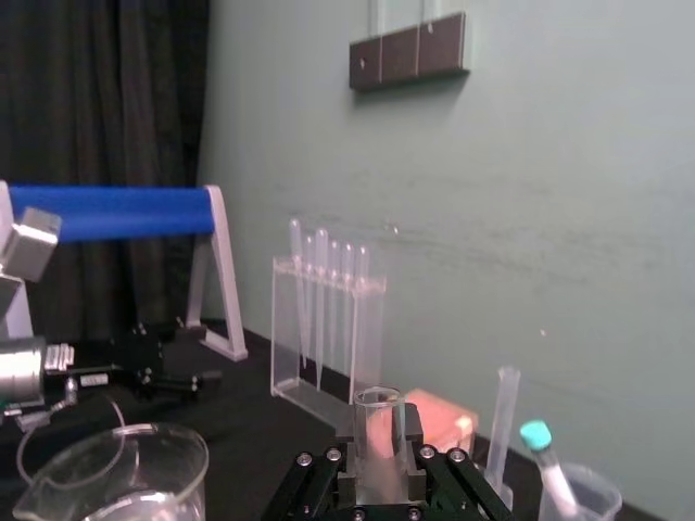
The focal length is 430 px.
Is point [273, 245] farther from the camera than point [329, 72]? (Y/N)
Y
Judge whether point [267, 263] lies more than 600mm away from the camera. (Y/N)
Y
camera to point [631, 166] distance pls
Use millimetres. Leave out the unit.
591
I'd like to know the distance between point [329, 72] and point [631, 166]. Use millimetres. Leave out the unit.
656
Estimate the camera's range to point [280, 30]. Use millimetres. Leave out the unit.
1069
how far point [273, 245] from point [280, 30]
Use millimetres. Leave out the unit.
555
Point [679, 445] and point [161, 318]: which of them is farther from the lens?
point [161, 318]
What is the true 3D distance from point [679, 445] to point [161, 318], in millimetres? Leave out the unit.
954
